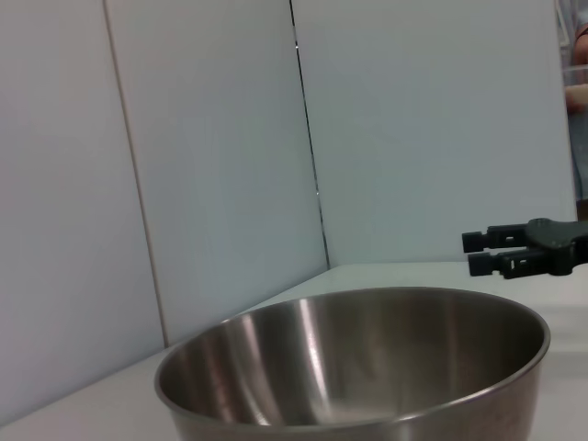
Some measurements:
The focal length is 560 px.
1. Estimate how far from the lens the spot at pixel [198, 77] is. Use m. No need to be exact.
0.73 metres.
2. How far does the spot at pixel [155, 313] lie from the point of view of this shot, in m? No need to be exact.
0.66 metres.
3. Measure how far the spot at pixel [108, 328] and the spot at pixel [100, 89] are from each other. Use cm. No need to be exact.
26 centimetres.
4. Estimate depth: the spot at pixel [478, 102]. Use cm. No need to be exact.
83 centimetres.
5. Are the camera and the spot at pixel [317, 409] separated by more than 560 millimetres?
No.
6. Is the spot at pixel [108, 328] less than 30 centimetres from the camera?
No.
